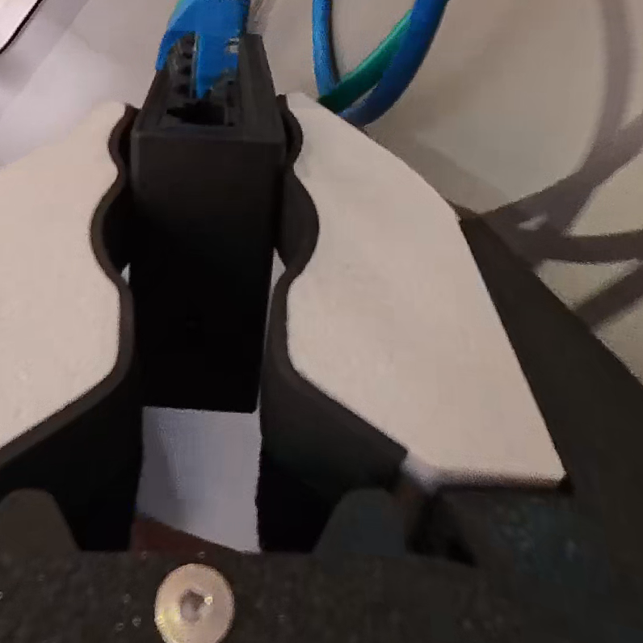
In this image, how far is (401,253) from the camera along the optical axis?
0.299 ft

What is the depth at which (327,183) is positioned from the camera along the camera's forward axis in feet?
0.325

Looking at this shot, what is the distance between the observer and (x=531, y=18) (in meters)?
0.184

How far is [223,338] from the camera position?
0.374 feet

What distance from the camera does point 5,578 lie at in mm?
54

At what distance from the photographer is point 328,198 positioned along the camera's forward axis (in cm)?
9.7

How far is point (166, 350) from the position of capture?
11.4 cm

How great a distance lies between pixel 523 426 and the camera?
0.075 m
